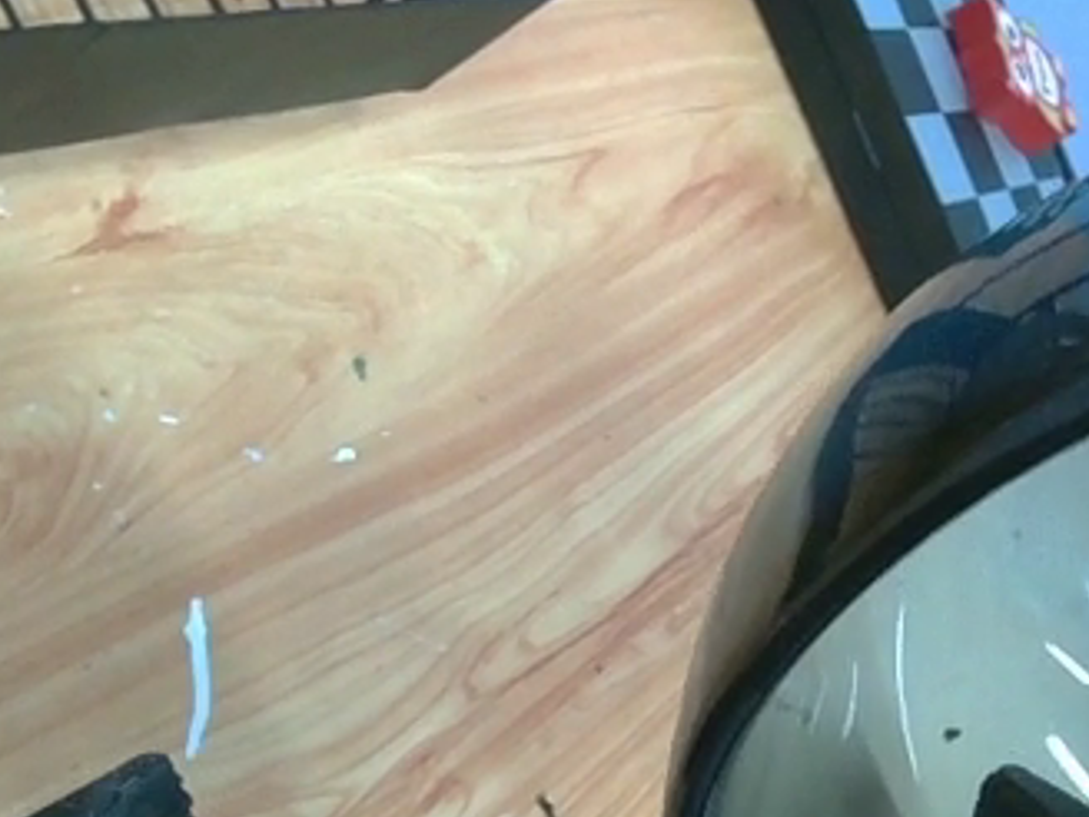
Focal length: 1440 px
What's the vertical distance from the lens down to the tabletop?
25.0 centimetres.
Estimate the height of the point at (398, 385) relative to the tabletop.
0.0 centimetres.
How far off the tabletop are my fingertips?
14.8 centimetres.
